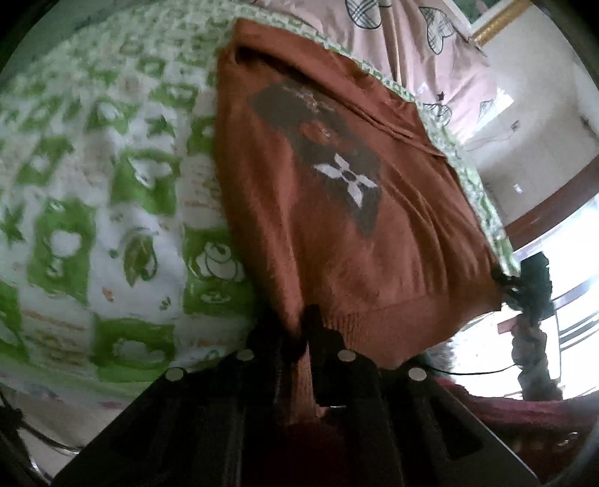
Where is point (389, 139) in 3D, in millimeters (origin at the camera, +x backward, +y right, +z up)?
(-321, 153, 183)

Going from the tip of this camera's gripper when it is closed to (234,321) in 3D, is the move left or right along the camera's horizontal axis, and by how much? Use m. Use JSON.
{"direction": "left", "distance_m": 0.029}

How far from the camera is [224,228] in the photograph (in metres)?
0.116

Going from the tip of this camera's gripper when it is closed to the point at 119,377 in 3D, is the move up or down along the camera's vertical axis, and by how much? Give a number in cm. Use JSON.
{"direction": "down", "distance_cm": 2.0}

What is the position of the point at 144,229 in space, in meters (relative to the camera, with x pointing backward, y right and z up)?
(-0.092, -0.070, 0.010)

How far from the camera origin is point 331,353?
0.083 metres

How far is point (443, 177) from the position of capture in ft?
1.159

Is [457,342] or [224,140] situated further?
[457,342]

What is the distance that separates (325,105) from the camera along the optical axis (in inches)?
9.63

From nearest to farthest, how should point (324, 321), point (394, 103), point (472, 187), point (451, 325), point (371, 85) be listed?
point (324, 321) → point (451, 325) → point (371, 85) → point (394, 103) → point (472, 187)

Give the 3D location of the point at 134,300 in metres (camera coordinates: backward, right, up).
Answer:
(-0.080, -0.069, -0.021)

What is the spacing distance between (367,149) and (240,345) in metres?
0.246

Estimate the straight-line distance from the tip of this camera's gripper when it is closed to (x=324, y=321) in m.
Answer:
0.019

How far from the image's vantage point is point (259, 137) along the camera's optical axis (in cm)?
14.4

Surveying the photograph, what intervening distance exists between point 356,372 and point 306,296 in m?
0.064

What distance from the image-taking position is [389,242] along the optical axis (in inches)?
7.11

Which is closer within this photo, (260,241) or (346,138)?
(260,241)

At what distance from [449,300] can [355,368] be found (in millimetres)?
208

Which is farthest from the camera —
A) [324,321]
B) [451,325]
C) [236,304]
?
[451,325]

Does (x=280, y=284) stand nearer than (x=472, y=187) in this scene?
Yes

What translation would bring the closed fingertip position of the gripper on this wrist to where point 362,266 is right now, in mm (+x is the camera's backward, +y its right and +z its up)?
(-23, 46, 25)

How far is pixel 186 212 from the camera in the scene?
107mm

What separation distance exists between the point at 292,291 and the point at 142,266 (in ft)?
0.239

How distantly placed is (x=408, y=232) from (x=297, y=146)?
0.131 meters

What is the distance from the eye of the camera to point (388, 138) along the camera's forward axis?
12.77 inches

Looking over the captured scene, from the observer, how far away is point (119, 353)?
0.071 metres

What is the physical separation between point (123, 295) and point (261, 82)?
22.2 cm
